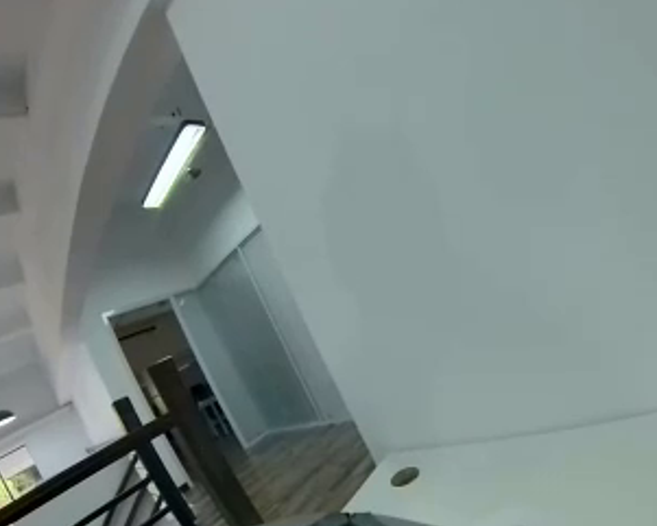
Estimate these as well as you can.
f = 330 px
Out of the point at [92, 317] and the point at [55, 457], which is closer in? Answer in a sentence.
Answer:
Comparing the point at [92, 317] and the point at [55, 457], the smaller distance from the camera belongs to the point at [92, 317].
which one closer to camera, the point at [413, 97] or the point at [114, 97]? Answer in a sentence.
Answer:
When the point at [413, 97] and the point at [114, 97] are compared by distance to the camera, the closer is the point at [413, 97].
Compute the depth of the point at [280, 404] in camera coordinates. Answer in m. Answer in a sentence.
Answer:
The point at [280, 404] is at a depth of 4.60 m.
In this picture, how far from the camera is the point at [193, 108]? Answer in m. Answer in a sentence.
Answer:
Along the camera's viewing axis, the point at [193, 108] is 3.36 m out.
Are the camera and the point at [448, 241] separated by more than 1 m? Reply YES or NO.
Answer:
NO
